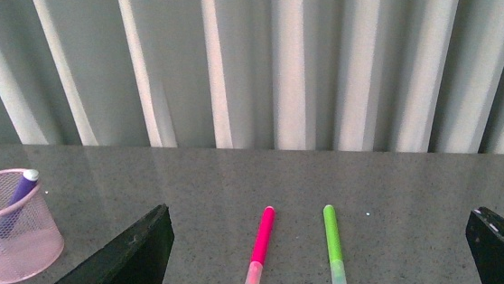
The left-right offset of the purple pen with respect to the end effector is 29.2 centimetres to the left.
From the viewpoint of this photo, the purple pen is 39.4 centimetres away.
